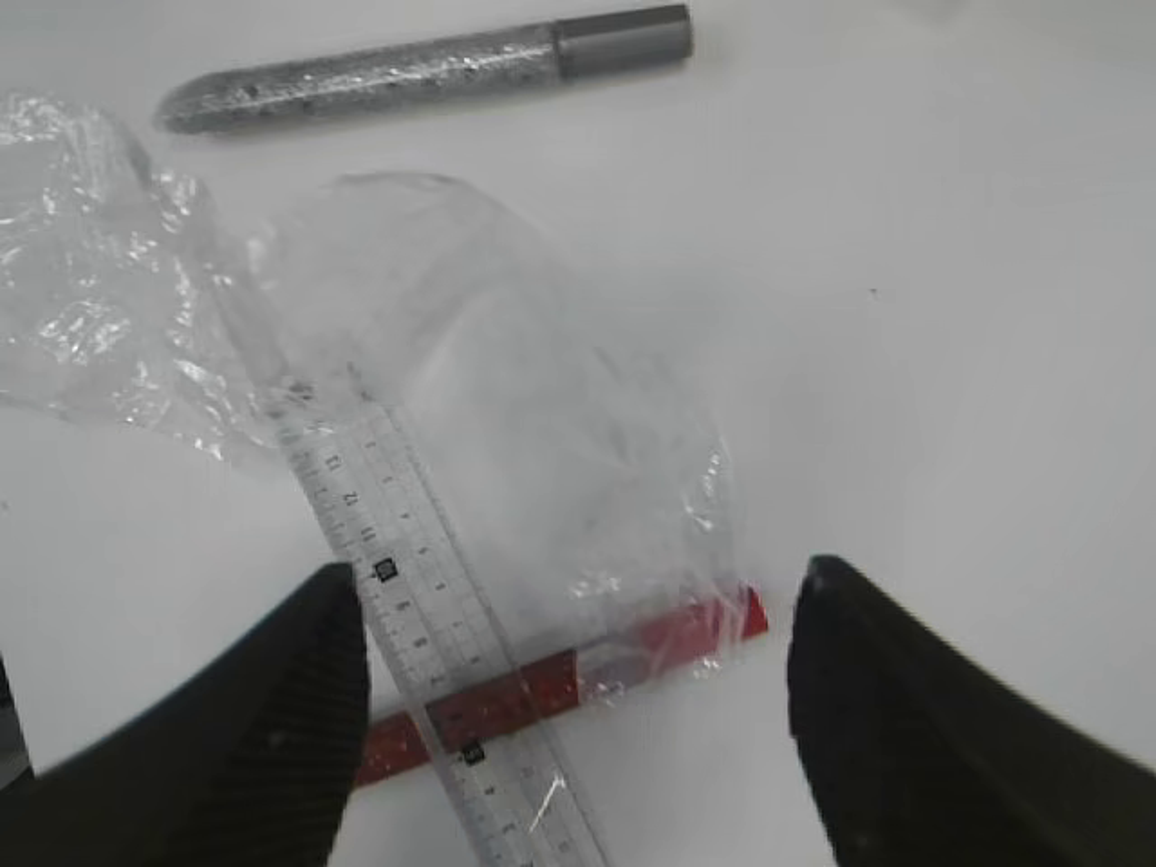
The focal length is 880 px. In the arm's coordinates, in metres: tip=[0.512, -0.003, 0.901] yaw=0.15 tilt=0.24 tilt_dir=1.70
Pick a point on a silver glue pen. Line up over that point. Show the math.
Silver glue pen: pixel (414, 74)
Where the gripper would land: (562, 416)
Error right in the image: about -0.035 m
Error up in the image: about 0.085 m
Image right, in the arm's axes = (cos(yaw), sin(yaw)) = (cos(0.15), sin(0.15)) = (0.989, 0.149)
Image up, in the arm's axes = (-sin(yaw), cos(yaw)) = (-0.149, 0.989)
Move = error right * image right + error up * image up = -0.035 * (0.989, 0.149) + 0.085 * (-0.149, 0.989) = (-0.047, 0.079) m
New position = tip + move = (0.512, -0.003) + (-0.047, 0.079) = (0.465, 0.076) m
Distance to move = sqrt((-0.047)^2 + 0.079^2) = 0.092 m
Lined up to begin with (within 0.02 m)? 0.092 >= 0.02, so no
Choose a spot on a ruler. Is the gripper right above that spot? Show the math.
Ruler: pixel (389, 542)
Where the gripper would land: (562, 416)
Error right in the image: about -0.045 m
Error up in the image: about -0.031 m
Image right, in the arm's axes = (cos(yaw), sin(yaw)) = (cos(0.15), sin(0.15)) = (0.989, 0.149)
Image up, in the arm's axes = (-sin(yaw), cos(yaw)) = (-0.149, 0.989)
Move = error right * image right + error up * image up = -0.045 * (0.989, 0.149) + (-0.031) * (-0.149, 0.989) = (-0.040, -0.037) m
New position = tip + move = (0.512, -0.003) + (-0.040, -0.037) = (0.472, -0.040) m
Distance to move = sqrt((-0.040)^2 + (-0.037)^2) = 0.054 m
Lined up (within 0.02 m)? 0.054 >= 0.02, so no
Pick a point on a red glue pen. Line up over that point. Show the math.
Red glue pen: pixel (680, 636)
Where the gripper would land: (562, 416)
Error right in the image: about 0.031 m
Error up in the image: about -0.057 m
Image right, in the arm's axes = (cos(yaw), sin(yaw)) = (cos(0.15), sin(0.15)) = (0.989, 0.149)
Image up, in the arm's axes = (-sin(yaw), cos(yaw)) = (-0.149, 0.989)
Move = error right * image right + error up * image up = 0.031 * (0.989, 0.149) + (-0.057) * (-0.149, 0.989) = (0.039, -0.052) m
New position = tip + move = (0.512, -0.003) + (0.039, -0.052) = (0.551, -0.055) m
Distance to move = sqrt(0.039^2 + (-0.052)^2) = 0.065 m
Lined up to begin with (within 0.02 m)? 0.065 >= 0.02, so no
